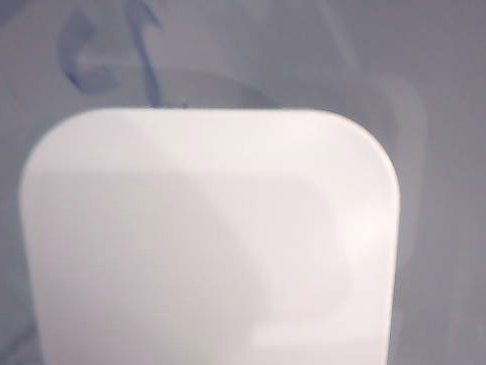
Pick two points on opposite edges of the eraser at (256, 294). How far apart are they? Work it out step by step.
Actual size ≈ 6.6 cm
Opposite edges: (32, 294), (392, 294)
Size in the image = 392 - 32 = 360 px
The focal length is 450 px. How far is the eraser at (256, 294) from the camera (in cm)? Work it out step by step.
Depth = focal length × actual size / size in the image = 450 × 6.6 / 360 = 8.2 cm
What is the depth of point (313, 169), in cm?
8.0
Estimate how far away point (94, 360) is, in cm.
8.4
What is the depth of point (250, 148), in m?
0.08
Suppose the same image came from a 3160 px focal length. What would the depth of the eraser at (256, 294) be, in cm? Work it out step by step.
Depth = focal length × actual size / size in the image = 3160 × 6.6 / 360 = 57.9 cm
